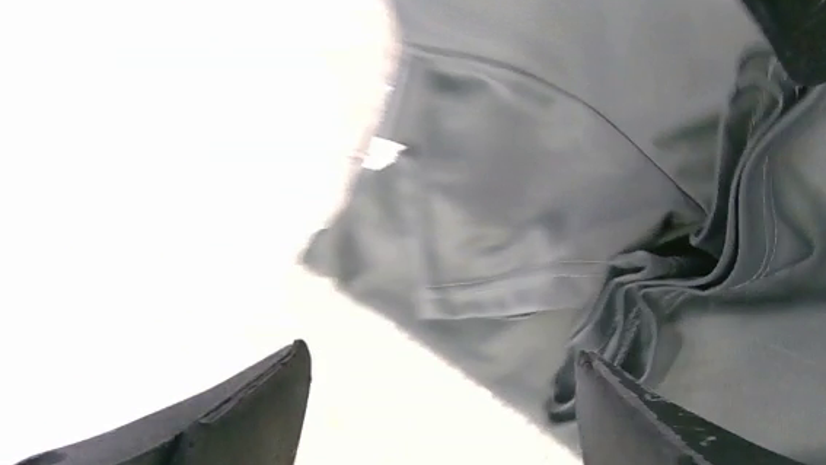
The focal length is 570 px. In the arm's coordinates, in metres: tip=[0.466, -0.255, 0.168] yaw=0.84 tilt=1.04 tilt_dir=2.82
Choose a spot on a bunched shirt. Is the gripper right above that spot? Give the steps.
Bunched shirt: pixel (554, 203)
Where the gripper would land: (610, 343)
Offset right in the image ≈ -0.032 m
Offset up in the image ≈ 0.067 m
Image right, in the arm's axes = (cos(yaw), sin(yaw)) = (cos(0.84), sin(0.84)) = (0.667, 0.745)
Image up, in the arm's axes = (-sin(yaw), cos(yaw)) = (-0.745, 0.667)
Move = offset right × image right + offset up × image up = -0.032 × (0.667, 0.745) + 0.067 × (-0.745, 0.667) = (-0.071, 0.021) m
Target = tip + move = (0.466, -0.255) + (-0.071, 0.021) = (0.395, -0.234) m
Distance to move = √((-0.071)² + 0.021²) = 0.074 m
Lined up (within 0.02 m)? 0.074 ≥ 0.02, so no
